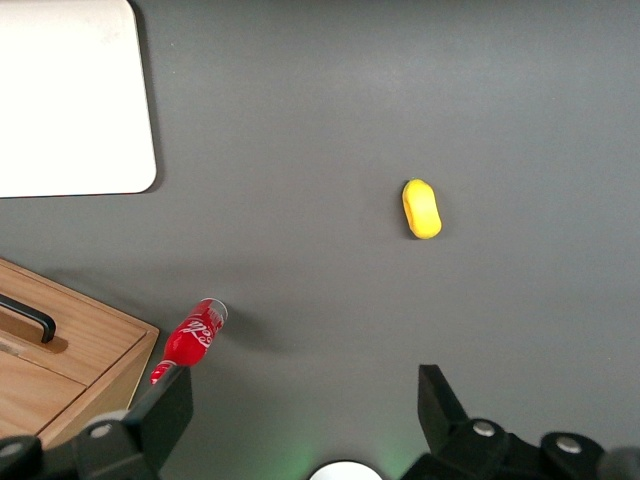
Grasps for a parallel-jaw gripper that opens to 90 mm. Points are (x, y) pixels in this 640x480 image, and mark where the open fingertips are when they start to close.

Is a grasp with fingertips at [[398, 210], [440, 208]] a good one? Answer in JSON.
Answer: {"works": true}

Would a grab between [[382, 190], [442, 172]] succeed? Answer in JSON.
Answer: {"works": false, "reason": "slips"}

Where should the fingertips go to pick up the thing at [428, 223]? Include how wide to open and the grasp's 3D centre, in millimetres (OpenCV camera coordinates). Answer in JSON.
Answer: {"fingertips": [[397, 213], [439, 203]], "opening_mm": 60, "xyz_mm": [132, -45, 542]}

